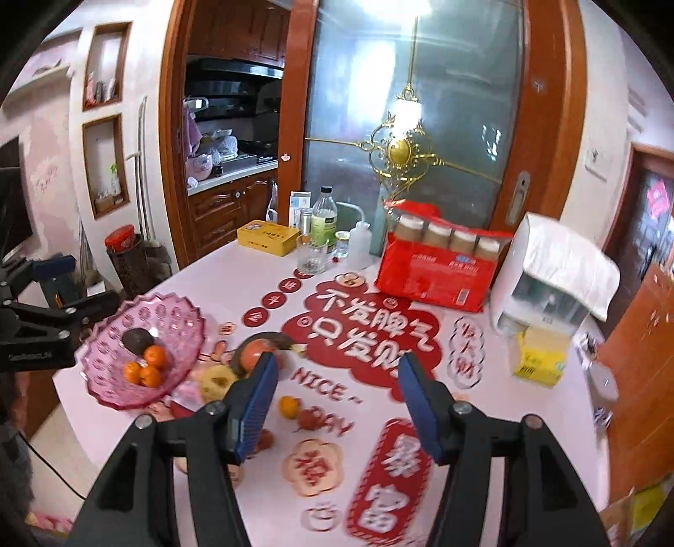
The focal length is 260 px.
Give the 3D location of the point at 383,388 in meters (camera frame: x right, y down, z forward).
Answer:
(0.080, 0.172, 0.424)

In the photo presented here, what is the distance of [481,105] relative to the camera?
18.14 inches

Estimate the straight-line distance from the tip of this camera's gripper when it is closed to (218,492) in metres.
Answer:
0.091

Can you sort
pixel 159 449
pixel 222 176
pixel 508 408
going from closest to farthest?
pixel 159 449 → pixel 508 408 → pixel 222 176

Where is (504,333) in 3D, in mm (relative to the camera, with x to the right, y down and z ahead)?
(409, 109, 534)

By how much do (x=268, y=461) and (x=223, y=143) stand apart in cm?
185.5

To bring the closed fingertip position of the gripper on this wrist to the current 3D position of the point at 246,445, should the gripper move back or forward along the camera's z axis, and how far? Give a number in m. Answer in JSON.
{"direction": "back", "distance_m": 0.059}

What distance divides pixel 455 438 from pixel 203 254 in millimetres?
1736

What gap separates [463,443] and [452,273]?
21.81 inches

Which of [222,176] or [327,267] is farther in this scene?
[222,176]

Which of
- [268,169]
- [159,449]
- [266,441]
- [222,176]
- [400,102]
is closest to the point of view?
[159,449]

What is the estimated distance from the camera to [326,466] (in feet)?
0.996

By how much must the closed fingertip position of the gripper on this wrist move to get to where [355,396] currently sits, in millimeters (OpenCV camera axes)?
(29, 142, 277)

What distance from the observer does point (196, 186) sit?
4.020 ft

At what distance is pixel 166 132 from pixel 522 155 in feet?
4.745

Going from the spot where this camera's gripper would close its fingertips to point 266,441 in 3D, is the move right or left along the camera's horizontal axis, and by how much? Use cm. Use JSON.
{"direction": "left", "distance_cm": 10.1}

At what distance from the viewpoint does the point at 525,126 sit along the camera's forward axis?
422 mm

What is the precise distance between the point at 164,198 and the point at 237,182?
0.574 m

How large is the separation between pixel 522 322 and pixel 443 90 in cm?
61.4

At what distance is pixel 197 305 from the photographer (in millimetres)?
538

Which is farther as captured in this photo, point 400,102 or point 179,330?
point 400,102

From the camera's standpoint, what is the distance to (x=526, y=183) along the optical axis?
0.497m

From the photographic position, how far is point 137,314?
0.424m

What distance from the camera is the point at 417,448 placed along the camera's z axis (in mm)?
331

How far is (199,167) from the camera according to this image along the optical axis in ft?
4.144

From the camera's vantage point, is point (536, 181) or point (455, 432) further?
point (536, 181)

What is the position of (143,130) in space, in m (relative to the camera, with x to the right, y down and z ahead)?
(-1.094, -0.896, 0.922)
